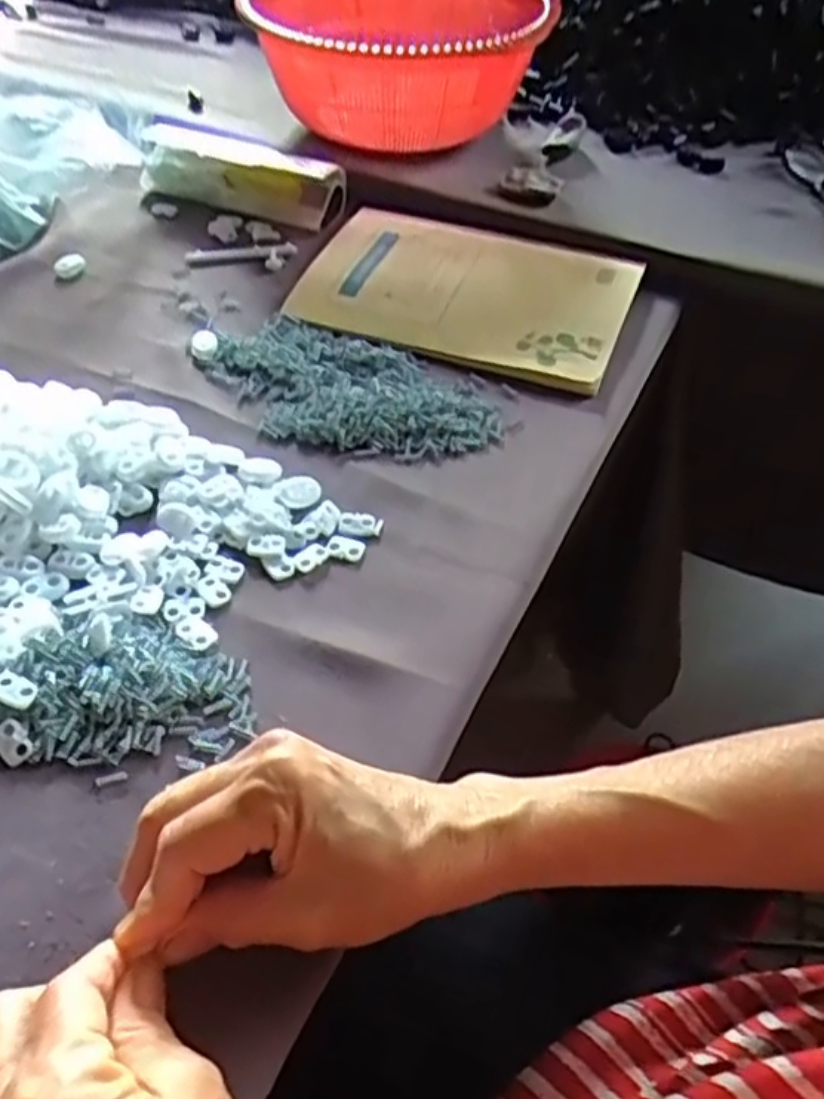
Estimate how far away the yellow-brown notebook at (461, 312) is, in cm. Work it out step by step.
Edges: (316, 257), (620, 333)
Real size ≈ 20.3 cm
Size in pixels = √((620 − 316)² + (333 − 257)²) = 313 px
Focal length ≈ 870 px
Depth = focal length × real size ÷ size in pixels = 870 × 20.3 ÷ 313 = 56.4 cm
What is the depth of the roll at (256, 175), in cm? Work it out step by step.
Edges: (143, 153), (343, 203)
Real size ≈ 14.9 cm
Size in pixels = √((343 − 143)² + (203 − 153)²) = 206 px
Depth = focal length × real size ÷ size in pixels = 870 × 14.9 ÷ 206 = 62.9 cm
